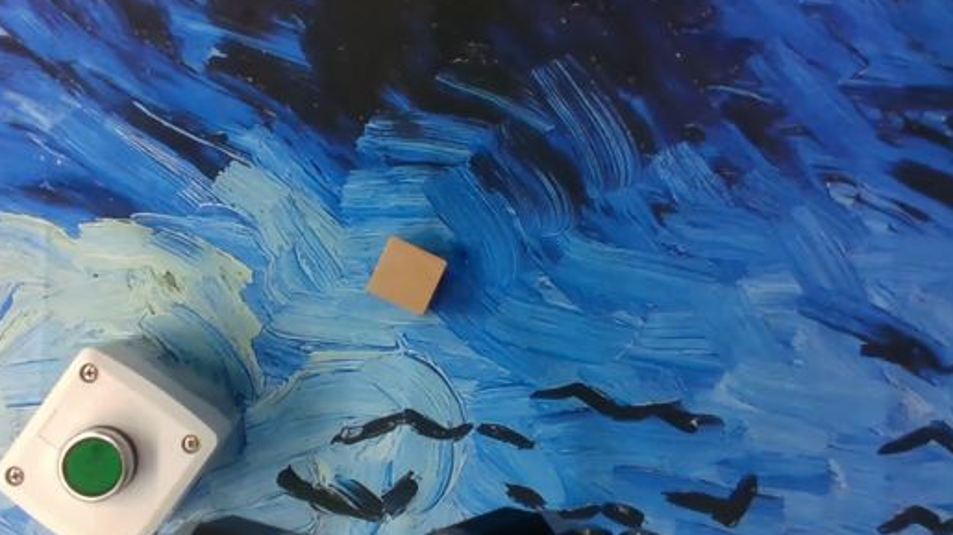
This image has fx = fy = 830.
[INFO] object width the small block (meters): 0.03
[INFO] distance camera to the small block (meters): 0.40
